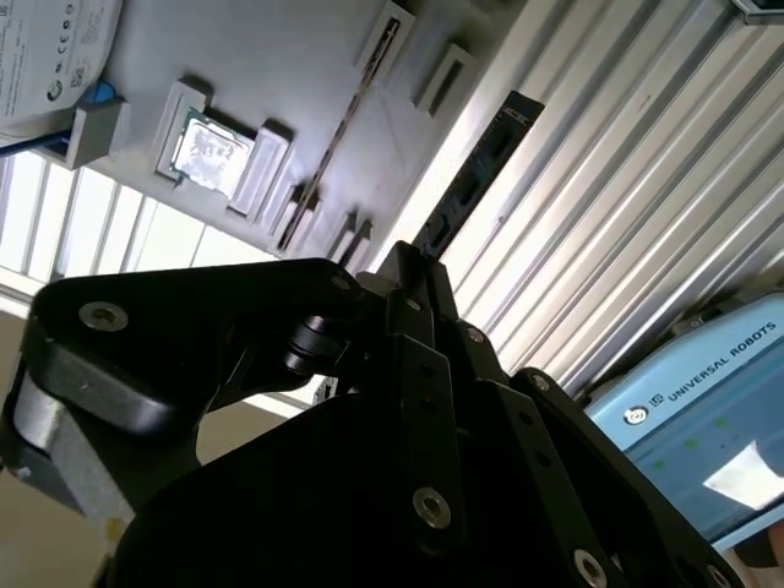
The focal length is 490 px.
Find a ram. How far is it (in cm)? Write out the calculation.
Pixel: (480, 165)
Edges: (425, 255), (528, 98)
Apparent size = √((528 - 425)² + (255 - 98)²) = 188 px
Real size ≈ 5.4 cm
Depth = focal length × real size / apparent size = 490 × 5.4 / 188 = 14.1 cm
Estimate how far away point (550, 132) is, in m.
0.279
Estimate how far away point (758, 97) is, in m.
0.271
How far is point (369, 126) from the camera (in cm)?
27.0
